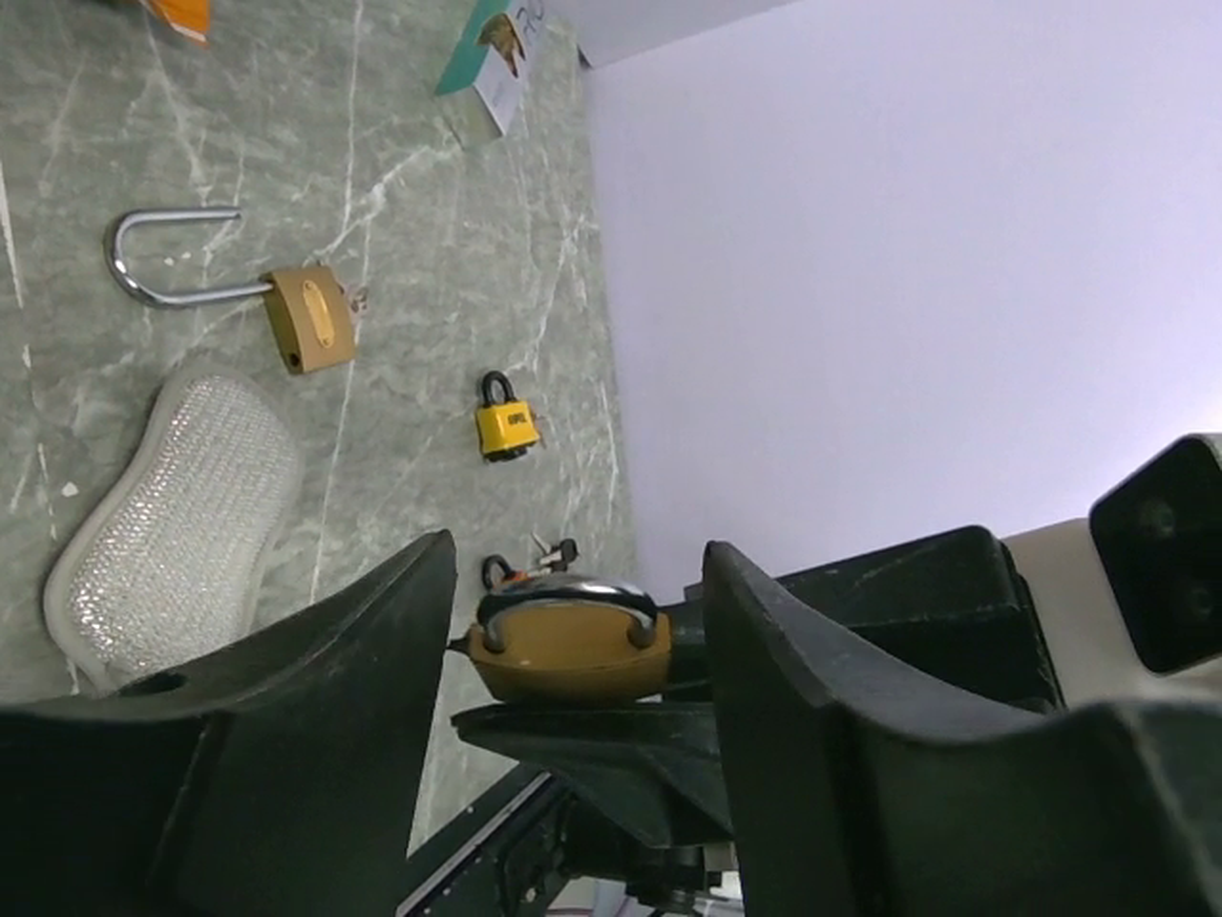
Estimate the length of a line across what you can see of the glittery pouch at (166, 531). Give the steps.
Real size ≈ 8.4 cm
Endpoints: (105, 495), (259, 587)
Size in pixels = sqrt((259 - 105)^2 + (587 - 495)^2) = 179 px
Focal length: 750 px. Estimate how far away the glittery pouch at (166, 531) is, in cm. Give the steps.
Distance from the camera = focal length * real size / size in pixels = 750 * 8.4 / 179 = 35.2 cm
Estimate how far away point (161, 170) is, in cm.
36.1
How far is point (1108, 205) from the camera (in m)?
0.675
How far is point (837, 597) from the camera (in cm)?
17.1
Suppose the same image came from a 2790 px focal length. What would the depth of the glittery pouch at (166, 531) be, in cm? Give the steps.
Distance from the camera = focal length * real size / size in pixels = 2790 * 8.4 / 179 = 130.9 cm
